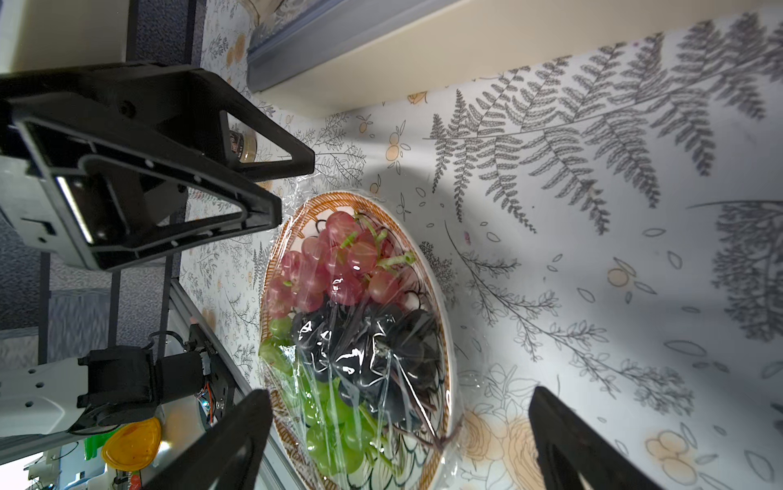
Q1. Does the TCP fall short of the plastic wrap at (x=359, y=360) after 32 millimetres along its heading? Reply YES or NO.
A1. YES

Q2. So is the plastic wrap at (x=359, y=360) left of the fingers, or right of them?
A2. Left

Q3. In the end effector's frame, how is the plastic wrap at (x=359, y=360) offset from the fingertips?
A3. 21 millimetres left, 34 millimetres down, 49 millimetres forward

